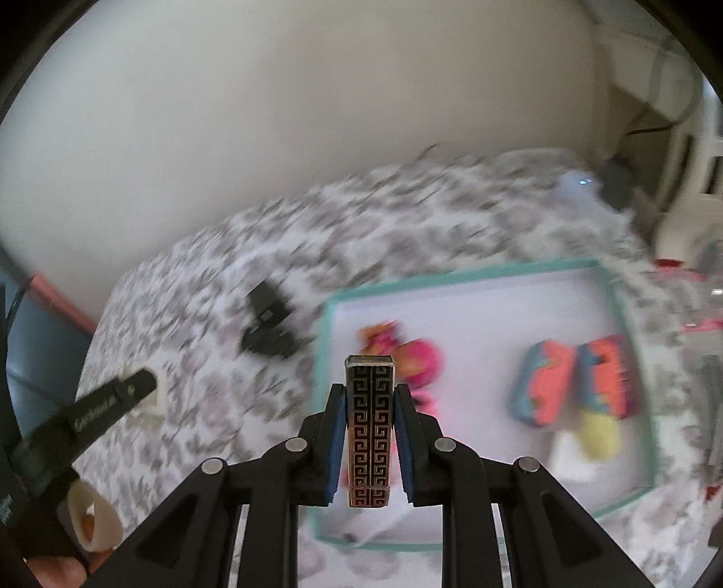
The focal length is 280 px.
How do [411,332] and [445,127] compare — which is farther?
[445,127]

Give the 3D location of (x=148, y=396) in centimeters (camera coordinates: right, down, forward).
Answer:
(-15.7, 5.6, 14.9)

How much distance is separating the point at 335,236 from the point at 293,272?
0.077 m

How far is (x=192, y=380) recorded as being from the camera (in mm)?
329

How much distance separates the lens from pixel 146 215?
0.524 meters

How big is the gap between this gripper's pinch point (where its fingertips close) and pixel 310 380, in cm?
16.3

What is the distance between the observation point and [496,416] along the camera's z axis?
205 mm

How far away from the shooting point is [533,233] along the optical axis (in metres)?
0.284

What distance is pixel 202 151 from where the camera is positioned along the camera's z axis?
0.417m

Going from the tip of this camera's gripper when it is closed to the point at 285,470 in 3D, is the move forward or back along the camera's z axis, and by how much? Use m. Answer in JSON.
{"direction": "back", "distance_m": 0.065}

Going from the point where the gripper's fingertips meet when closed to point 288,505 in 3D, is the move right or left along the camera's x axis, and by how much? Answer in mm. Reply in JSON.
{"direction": "left", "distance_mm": 19}

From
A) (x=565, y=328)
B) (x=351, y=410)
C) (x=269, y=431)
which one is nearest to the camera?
(x=351, y=410)

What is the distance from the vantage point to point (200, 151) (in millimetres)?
415

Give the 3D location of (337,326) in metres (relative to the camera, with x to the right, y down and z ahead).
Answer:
(-0.030, 0.009, 0.292)

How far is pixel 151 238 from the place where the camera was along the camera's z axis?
0.584 metres

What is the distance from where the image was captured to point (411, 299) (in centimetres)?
28.4

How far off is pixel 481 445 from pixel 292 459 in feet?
0.605

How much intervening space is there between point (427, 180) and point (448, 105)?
158mm

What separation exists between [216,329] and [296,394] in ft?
0.589

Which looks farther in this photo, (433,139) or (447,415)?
(433,139)

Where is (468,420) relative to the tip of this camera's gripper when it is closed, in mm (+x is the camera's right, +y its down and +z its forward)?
(84, 49, 82)

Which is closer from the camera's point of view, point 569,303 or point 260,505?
point 260,505

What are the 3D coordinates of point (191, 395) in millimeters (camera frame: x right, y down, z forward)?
(-241, 106, 316)

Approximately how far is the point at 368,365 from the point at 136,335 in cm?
59.6

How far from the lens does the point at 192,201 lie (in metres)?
0.509

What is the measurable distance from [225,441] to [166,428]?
5.19 inches

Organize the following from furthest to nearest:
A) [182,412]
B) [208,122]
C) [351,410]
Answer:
1. [208,122]
2. [182,412]
3. [351,410]
